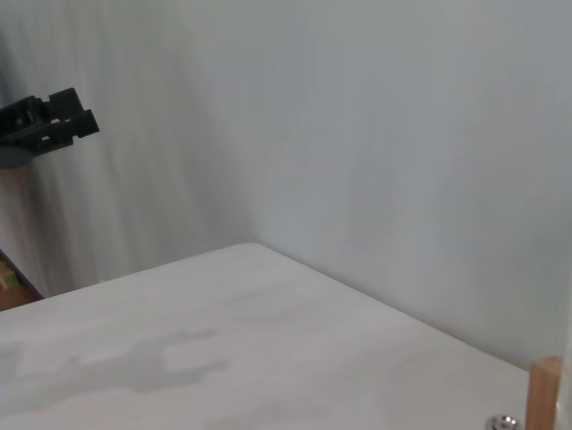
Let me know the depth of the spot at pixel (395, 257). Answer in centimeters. 61.9 centimeters.
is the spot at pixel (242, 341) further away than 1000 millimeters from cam No
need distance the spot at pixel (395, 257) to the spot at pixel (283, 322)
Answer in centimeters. Just about 14.0 centimeters.
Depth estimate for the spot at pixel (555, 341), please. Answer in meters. 0.489 meters from the camera.
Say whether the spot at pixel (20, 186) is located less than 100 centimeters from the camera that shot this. No
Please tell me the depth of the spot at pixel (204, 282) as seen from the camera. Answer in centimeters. I'd estimate 73.0 centimeters.
